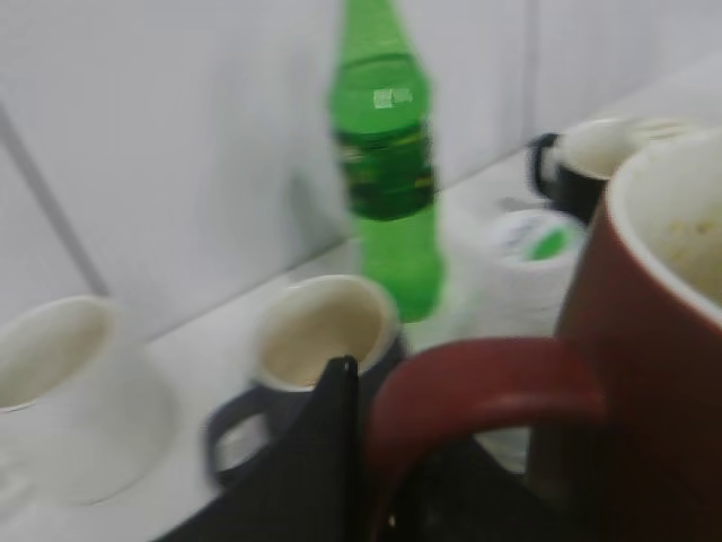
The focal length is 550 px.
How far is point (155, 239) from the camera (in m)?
0.39
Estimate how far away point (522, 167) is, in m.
0.52
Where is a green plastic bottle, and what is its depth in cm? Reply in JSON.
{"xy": [379, 96], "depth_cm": 29.0}
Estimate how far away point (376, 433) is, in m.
0.08
